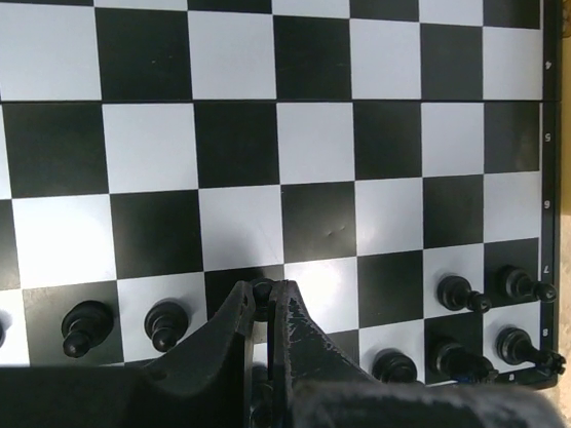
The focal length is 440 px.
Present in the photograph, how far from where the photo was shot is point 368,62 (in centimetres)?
17.8

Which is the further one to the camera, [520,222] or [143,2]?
[520,222]

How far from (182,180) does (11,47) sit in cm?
7.0

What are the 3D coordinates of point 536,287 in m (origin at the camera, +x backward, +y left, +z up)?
(-0.186, -0.108, -0.032)

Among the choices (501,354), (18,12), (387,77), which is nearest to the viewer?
(18,12)

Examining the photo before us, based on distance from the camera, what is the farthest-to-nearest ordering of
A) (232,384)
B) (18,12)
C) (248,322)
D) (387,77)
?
(387,77) > (18,12) > (248,322) > (232,384)

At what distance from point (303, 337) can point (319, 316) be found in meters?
0.09

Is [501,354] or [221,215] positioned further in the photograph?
[501,354]

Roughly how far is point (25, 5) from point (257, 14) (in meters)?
0.08

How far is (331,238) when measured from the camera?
180 mm

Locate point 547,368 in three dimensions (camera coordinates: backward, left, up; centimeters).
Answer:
(-18.2, -11.1, -6.6)

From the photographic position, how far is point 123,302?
16.2 cm

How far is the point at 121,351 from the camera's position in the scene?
6.43 inches

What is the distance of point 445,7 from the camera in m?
0.18

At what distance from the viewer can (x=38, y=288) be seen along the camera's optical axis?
0.509ft

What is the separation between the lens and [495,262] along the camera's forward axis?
20.1 cm

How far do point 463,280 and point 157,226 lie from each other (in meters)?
0.13

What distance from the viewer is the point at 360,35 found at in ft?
0.58

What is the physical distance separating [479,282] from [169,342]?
0.14 m

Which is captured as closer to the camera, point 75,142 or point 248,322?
point 248,322

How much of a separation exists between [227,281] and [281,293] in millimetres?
48

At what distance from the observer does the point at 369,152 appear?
0.18 meters

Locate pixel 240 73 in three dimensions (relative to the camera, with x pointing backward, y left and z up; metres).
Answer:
(-0.166, 0.017, 0.053)
